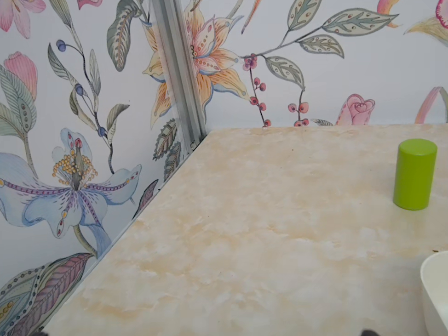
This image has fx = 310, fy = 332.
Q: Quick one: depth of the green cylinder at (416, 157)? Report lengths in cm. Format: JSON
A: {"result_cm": 27.0}
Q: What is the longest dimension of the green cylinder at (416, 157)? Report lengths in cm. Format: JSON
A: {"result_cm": 6.2}
